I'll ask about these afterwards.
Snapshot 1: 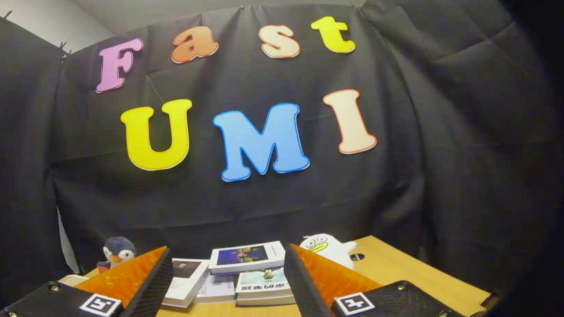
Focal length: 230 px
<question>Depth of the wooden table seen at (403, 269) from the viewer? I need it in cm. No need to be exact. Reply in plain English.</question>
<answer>Close to 53 cm.</answer>
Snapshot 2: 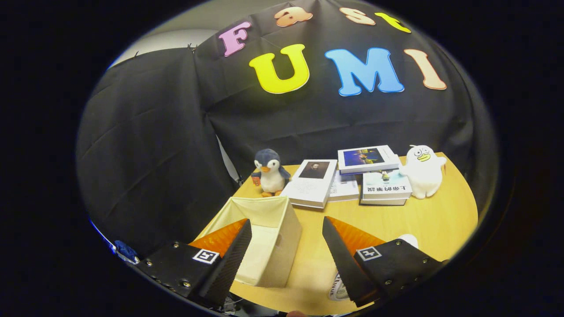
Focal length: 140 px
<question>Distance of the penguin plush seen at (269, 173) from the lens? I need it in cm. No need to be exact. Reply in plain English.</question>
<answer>Approximately 57 cm.</answer>
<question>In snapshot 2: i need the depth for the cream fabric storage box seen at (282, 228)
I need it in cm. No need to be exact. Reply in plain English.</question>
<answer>27 cm, roughly.</answer>
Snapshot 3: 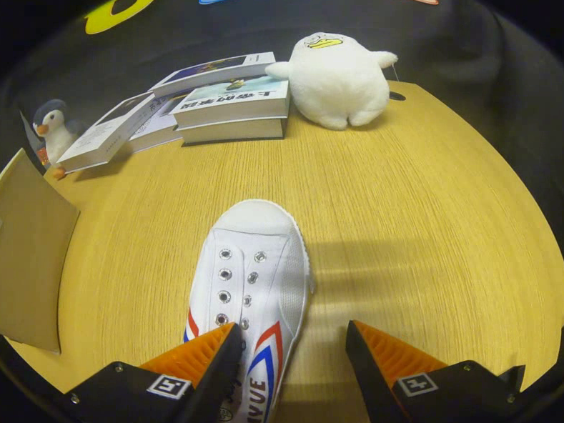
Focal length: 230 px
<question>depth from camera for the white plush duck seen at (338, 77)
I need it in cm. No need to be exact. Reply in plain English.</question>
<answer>The depth is 26 cm.</answer>
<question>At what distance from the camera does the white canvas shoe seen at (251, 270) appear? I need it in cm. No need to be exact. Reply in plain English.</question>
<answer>It's roughly 16 cm from the lens.</answer>
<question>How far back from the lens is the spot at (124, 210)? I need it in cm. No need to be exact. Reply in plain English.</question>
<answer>28 cm from the camera.</answer>
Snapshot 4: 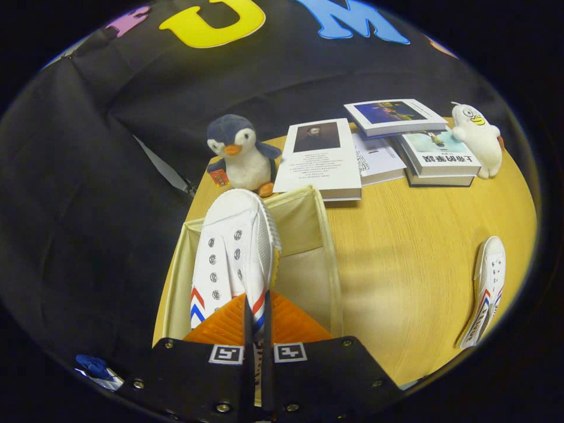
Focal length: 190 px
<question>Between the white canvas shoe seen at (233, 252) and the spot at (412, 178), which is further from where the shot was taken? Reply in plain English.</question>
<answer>Looks like the spot at (412, 178).</answer>
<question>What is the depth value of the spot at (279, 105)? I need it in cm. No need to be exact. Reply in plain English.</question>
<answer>The depth is 59 cm.</answer>
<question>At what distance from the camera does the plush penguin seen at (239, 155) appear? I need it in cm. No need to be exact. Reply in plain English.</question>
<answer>Looks like 39 cm.</answer>
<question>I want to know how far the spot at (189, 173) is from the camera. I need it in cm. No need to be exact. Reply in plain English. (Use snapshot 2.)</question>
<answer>Its depth is about 82 cm.</answer>
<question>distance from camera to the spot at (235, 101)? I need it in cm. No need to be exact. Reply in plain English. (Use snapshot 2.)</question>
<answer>The spot at (235, 101) sits about 81 cm away.</answer>
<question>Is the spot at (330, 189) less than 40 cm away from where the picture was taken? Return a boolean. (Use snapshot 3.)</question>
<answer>True</answer>
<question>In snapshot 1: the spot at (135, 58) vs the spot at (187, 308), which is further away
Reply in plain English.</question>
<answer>The farther one is the spot at (135, 58).</answer>
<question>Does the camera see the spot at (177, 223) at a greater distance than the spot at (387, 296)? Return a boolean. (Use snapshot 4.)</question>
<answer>True</answer>
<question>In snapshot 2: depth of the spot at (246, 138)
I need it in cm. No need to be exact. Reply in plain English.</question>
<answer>The spot at (246, 138) sits about 96 cm away.</answer>
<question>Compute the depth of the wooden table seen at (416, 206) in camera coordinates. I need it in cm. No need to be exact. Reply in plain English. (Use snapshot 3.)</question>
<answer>Its depth is about 22 cm.</answer>
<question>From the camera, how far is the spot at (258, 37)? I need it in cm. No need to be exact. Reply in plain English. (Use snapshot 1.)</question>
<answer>Roughly 95 cm.</answer>
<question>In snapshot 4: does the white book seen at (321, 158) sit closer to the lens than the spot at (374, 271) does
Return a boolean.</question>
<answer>False</answer>
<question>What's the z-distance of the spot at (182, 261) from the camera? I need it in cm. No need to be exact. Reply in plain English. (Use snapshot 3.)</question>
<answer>About 22 cm.</answer>
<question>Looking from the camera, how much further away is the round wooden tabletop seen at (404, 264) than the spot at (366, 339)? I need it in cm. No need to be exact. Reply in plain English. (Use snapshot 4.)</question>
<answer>5 cm farther.</answer>
